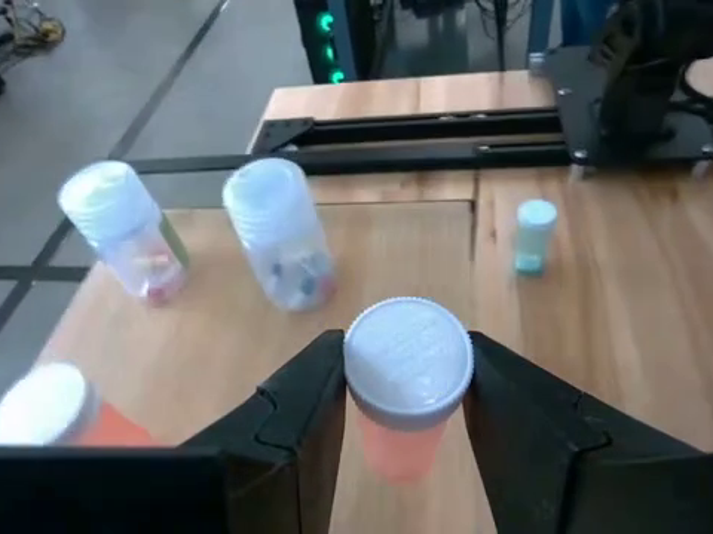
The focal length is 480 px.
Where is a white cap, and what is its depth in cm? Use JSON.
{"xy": [409, 347], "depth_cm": 9.7}
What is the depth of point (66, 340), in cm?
22.3
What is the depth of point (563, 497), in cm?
6.3
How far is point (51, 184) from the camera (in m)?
2.119
